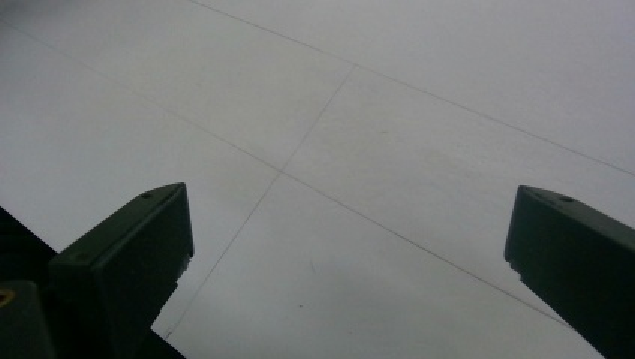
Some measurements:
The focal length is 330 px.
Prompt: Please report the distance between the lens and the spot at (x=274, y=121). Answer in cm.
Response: 21.3 cm

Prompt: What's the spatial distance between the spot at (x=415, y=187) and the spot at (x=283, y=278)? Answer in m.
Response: 0.090 m

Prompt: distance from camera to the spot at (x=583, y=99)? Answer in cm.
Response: 19.7 cm

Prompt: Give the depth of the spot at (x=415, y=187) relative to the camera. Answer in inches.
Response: 7.3 in

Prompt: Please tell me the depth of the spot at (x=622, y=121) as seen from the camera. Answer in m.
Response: 0.189 m

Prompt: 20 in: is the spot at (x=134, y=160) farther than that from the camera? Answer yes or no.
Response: No

